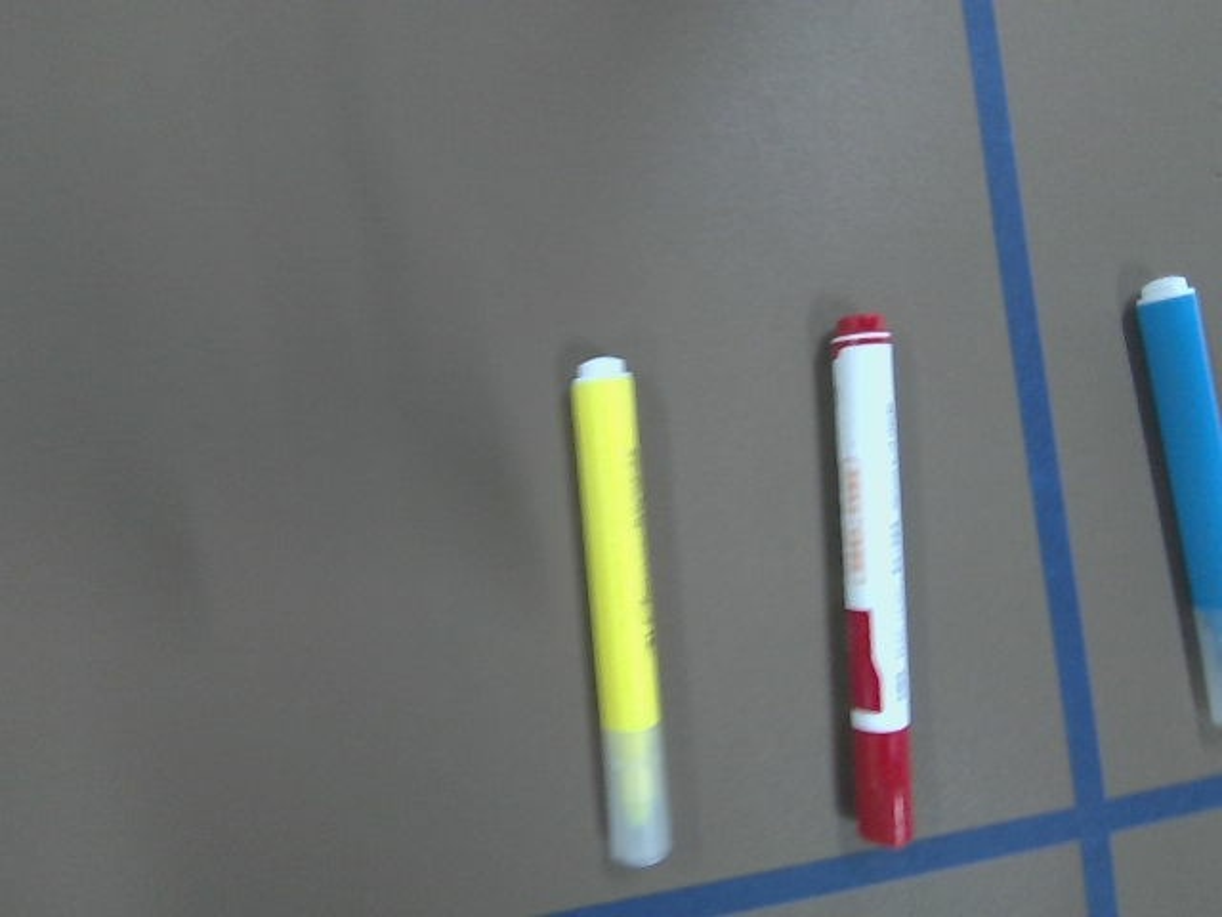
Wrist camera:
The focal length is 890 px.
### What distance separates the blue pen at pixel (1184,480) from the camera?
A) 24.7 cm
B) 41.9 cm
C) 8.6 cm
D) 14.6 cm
A) 24.7 cm

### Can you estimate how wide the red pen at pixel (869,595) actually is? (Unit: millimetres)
16 mm

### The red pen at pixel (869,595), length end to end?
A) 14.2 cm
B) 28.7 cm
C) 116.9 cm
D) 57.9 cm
A) 14.2 cm

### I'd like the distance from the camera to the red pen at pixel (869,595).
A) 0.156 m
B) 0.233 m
B) 0.233 m

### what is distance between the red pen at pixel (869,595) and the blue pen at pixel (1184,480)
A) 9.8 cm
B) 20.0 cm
A) 9.8 cm

